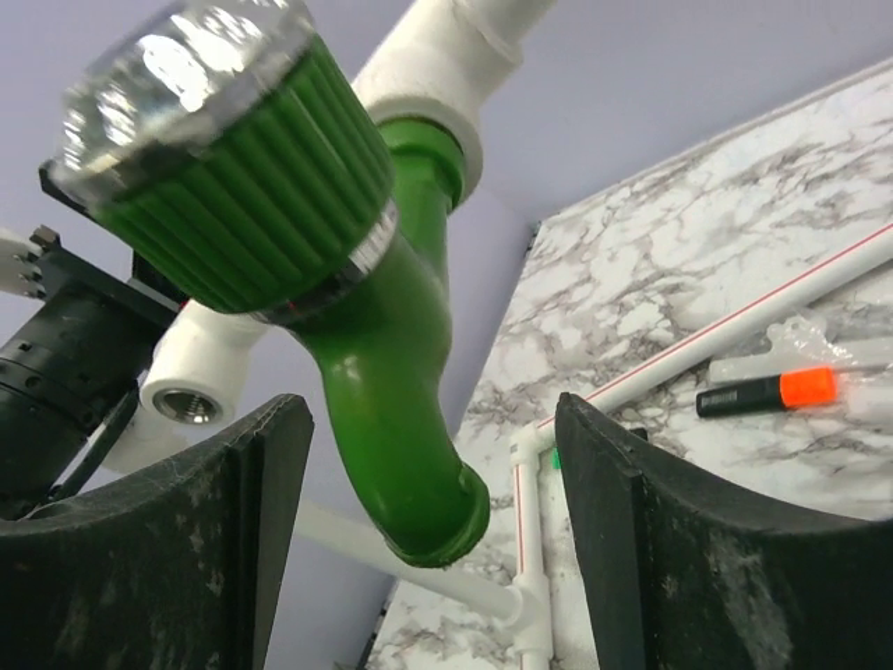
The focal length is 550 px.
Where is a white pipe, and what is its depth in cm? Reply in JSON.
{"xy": [451, 52], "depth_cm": 14.1}
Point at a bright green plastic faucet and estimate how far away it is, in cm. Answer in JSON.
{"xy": [221, 147], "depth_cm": 5.7}
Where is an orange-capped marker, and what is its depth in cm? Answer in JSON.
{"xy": [811, 387], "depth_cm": 40.0}
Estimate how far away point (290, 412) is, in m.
0.14
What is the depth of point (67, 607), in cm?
5.9
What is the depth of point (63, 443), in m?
0.25
